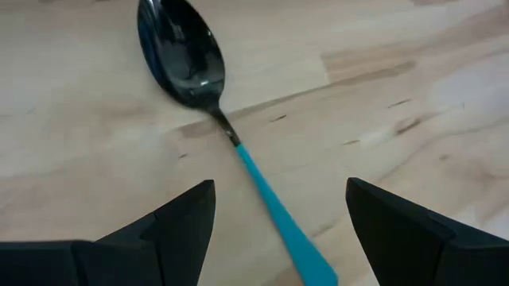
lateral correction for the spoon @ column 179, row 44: Left.
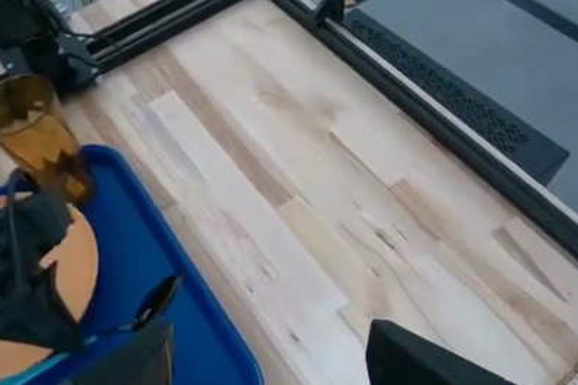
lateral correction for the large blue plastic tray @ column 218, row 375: Left.
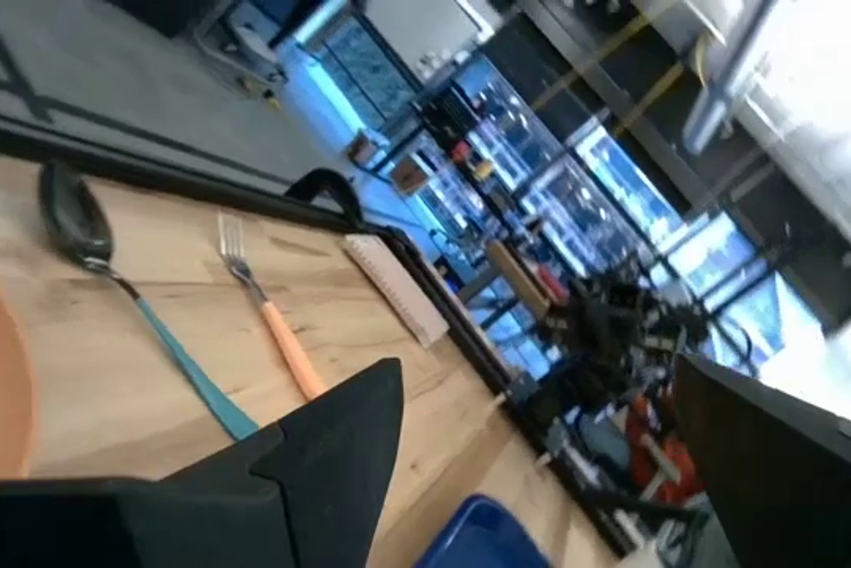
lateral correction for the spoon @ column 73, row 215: Left.
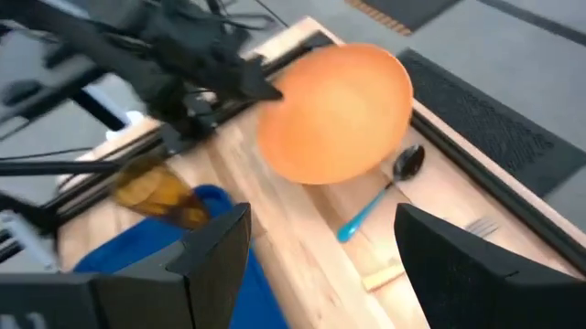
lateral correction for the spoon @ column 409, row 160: Right.
